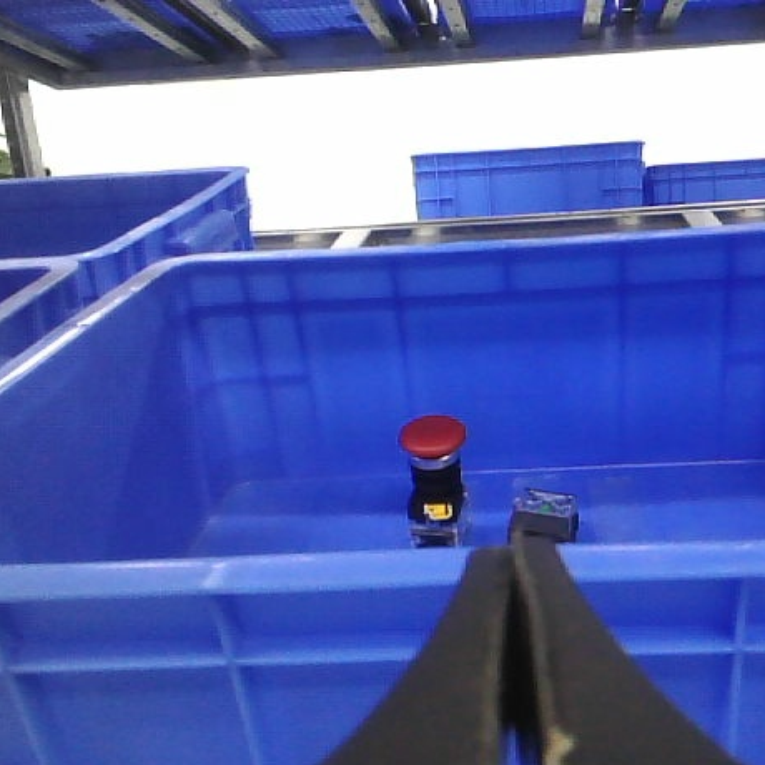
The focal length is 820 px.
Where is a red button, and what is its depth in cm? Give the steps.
Position in the image: (429, 436)
Edges: (399, 437), (464, 437)
Size in the image = 464 − 399 = 65 px
True size ≈ 3.7 cm
Distance from the camera = focal length × true size / size in the image = 820 × 3.7 / 65 = 46.7 cm
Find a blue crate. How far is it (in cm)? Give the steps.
Position in the image: (586, 175)
Edges: (416, 187), (642, 173)
Size in the image = √((642 − 416)² + (187 − 173)²) = 226 px
True size ≈ 42.2 cm
Distance from the camera = focal length × true size / size in the image = 820 × 42.2 / 226 = 153.1 cm
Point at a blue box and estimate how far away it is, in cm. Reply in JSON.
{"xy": [714, 182], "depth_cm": 185.1}
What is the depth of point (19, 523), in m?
0.343
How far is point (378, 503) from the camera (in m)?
0.537
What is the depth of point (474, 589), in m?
0.097
